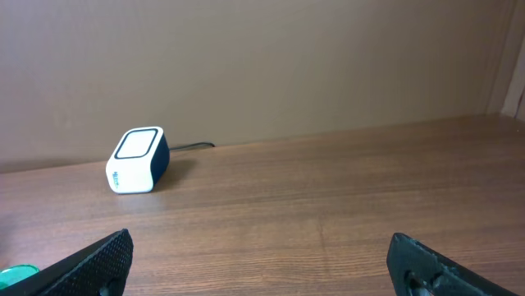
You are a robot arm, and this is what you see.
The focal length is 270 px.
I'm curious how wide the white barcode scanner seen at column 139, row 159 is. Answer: The white barcode scanner seen at column 139, row 159: about 11.3 cm.
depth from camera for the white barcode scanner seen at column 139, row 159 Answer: 48.2 cm or so.
